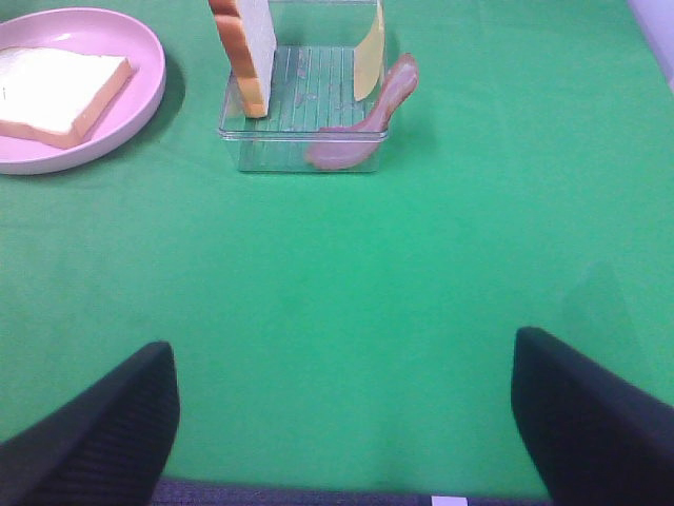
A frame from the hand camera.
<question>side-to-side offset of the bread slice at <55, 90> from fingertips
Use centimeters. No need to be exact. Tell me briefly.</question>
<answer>My estimate is 23 cm left.</answer>
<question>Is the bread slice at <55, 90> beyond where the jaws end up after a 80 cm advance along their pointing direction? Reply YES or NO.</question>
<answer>NO</answer>
